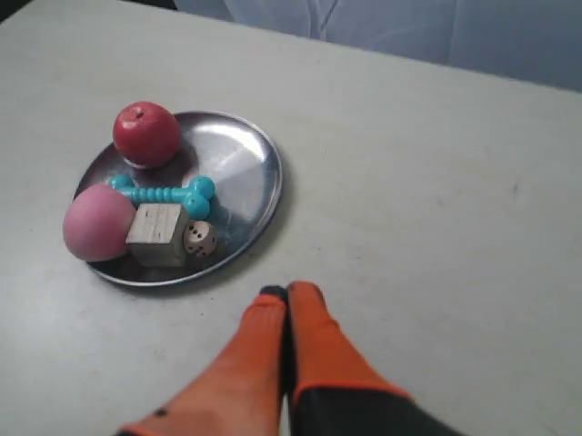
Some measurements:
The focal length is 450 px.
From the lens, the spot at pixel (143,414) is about 408 millimetres away.
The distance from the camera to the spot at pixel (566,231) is 465 millimetres.
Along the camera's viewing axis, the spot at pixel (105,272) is 487 millimetres out.
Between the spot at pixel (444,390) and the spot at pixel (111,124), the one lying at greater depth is the spot at pixel (111,124).
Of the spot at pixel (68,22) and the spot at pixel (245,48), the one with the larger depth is the spot at pixel (68,22).
